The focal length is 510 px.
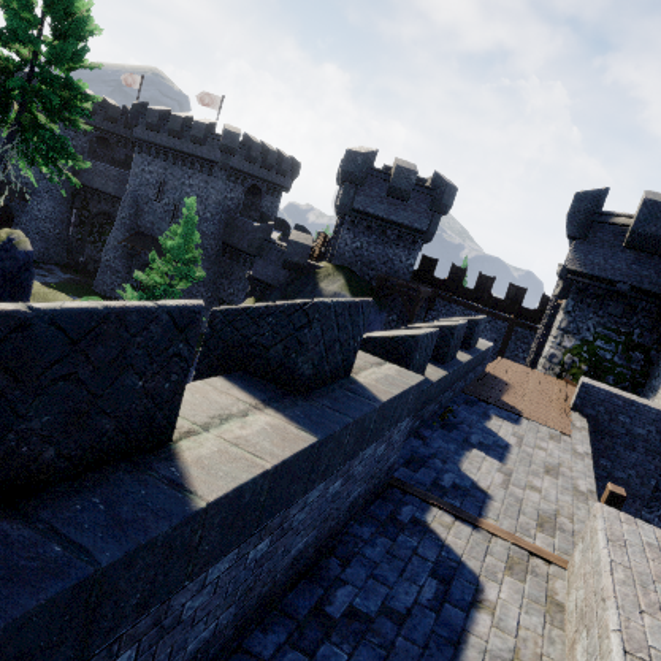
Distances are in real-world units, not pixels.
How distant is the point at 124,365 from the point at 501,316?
97.8 ft

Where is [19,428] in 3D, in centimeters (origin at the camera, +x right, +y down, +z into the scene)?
(-142, 45, 249)

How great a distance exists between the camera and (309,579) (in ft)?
16.6

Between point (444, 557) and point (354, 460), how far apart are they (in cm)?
192

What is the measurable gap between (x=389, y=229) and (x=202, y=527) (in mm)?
29098

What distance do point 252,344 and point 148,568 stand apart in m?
2.78

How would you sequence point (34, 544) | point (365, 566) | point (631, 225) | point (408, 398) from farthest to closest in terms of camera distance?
point (631, 225) → point (408, 398) → point (365, 566) → point (34, 544)

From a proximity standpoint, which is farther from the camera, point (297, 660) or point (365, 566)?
point (365, 566)

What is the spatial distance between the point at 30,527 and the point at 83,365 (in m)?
0.77

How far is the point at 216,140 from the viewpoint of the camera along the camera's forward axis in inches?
1698

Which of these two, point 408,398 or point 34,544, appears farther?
point 408,398

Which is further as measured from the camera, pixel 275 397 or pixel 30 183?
pixel 30 183

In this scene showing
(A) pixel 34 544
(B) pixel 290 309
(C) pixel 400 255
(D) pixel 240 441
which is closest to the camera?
(A) pixel 34 544

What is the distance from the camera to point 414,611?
501 centimetres

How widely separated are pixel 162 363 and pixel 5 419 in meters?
0.91

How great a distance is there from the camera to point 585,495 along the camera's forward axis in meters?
9.13

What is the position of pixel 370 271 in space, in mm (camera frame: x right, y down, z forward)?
(2567, -3648, 31362)

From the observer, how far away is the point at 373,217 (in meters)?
30.2

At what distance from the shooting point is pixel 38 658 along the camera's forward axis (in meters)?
2.19

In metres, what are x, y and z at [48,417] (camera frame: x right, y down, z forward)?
(-1.36, 0.42, 2.60)

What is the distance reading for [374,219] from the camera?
30.3 metres

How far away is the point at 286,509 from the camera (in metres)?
4.09

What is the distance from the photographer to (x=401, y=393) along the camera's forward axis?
618 cm
